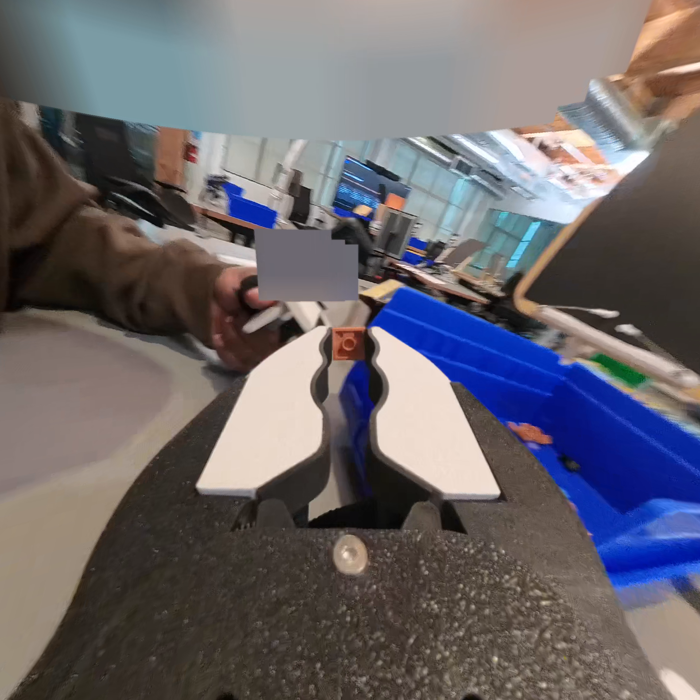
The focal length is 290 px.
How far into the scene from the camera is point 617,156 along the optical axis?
3440mm

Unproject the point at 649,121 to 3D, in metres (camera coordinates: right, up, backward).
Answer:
(3.122, 2.385, -3.061)

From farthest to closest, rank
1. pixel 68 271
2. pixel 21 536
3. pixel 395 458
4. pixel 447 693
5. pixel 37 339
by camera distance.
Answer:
pixel 68 271
pixel 37 339
pixel 21 536
pixel 395 458
pixel 447 693

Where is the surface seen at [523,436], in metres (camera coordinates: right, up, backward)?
(0.204, -0.102, -0.345)

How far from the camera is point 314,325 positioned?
20.3 centimetres

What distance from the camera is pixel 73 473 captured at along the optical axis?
0.179 m

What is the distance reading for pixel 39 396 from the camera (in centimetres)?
21.5

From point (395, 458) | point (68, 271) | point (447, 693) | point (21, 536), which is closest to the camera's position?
point (447, 693)

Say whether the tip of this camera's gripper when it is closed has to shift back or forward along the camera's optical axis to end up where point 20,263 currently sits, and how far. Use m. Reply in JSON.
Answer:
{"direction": "forward", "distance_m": 0.131}

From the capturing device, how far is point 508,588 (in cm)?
4.7

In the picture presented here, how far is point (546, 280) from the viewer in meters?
0.527

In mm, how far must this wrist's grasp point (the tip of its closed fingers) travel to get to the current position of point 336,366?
269

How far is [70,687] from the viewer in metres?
0.037

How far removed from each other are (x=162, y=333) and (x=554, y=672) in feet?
1.240

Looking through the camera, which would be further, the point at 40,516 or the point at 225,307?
the point at 225,307

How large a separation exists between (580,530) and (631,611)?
0.939ft

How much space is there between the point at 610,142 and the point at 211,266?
4.768 m

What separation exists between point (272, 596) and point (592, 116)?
4492mm

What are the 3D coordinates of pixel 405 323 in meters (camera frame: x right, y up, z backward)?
(0.053, 0.025, -0.278)

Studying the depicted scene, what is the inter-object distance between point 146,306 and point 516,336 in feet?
1.306

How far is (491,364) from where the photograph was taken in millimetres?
333

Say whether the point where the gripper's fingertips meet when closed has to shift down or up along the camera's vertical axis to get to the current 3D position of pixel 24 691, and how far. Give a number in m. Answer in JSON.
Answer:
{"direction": "down", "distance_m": 0.054}

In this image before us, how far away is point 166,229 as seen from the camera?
62.0cm

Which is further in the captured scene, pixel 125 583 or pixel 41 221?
pixel 41 221

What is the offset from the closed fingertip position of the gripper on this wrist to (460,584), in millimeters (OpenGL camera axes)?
(18, -46, 98)

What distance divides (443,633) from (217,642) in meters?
0.032
